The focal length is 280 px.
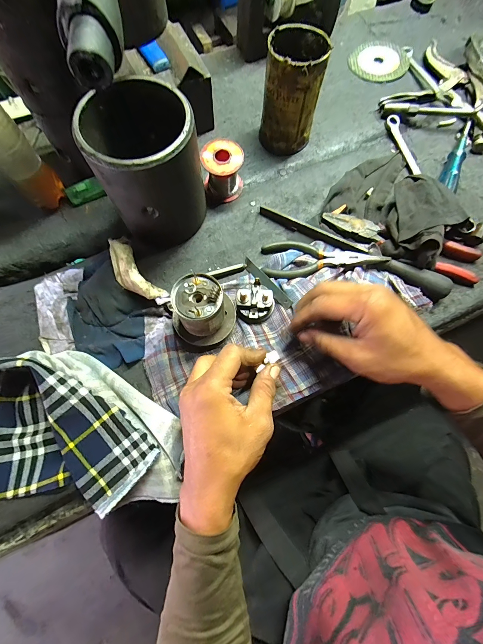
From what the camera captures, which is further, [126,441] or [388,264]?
[388,264]

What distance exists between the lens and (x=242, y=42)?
0.474 m

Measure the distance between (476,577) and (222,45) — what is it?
3.586 ft

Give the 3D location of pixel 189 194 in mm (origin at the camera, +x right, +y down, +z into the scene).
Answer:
(-58, -142, 313)

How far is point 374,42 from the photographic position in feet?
1.668

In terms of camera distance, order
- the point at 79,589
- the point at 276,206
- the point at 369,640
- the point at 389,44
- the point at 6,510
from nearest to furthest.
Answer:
the point at 369,640
the point at 6,510
the point at 276,206
the point at 389,44
the point at 79,589

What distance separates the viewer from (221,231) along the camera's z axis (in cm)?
38.2

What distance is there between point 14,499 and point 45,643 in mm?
1131

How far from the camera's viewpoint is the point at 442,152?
16.90 inches

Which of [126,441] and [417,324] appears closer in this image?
[417,324]

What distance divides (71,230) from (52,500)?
32.0cm

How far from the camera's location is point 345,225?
36.8 centimetres

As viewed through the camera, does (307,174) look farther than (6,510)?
Yes

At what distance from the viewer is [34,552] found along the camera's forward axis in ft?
3.118

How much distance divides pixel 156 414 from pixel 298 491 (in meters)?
0.328

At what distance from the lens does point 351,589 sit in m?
0.287

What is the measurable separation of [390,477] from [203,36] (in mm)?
1007

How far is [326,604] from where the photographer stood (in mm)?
283

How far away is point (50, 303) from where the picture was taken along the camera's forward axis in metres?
0.339

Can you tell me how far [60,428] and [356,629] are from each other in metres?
0.324

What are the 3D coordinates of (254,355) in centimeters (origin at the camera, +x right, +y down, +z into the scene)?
(1.3, 3.3, 27.7)

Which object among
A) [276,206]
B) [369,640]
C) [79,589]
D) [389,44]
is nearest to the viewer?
[369,640]

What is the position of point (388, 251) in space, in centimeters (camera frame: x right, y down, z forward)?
(18.5, -8.9, 35.4)
